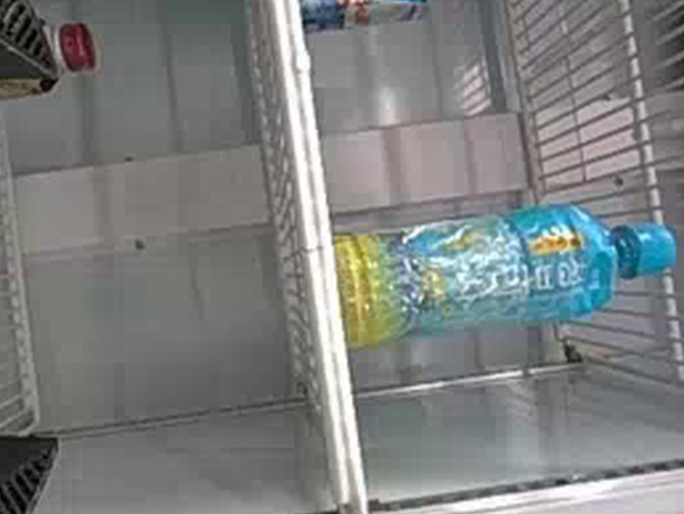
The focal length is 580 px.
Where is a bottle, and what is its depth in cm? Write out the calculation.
Pixel: (526, 266)
Edges: (501, 218), (514, 320)
Size in pixels = √((514 − 501)² + (320 − 218)²) = 103 px
Actual size ≈ 5.7 cm
Depth = focal length × actual size ÷ size in pixels = 580 × 5.7 ÷ 103 = 32.1 cm
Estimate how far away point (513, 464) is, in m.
0.351
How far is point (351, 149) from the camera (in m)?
0.611
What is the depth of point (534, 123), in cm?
60.5
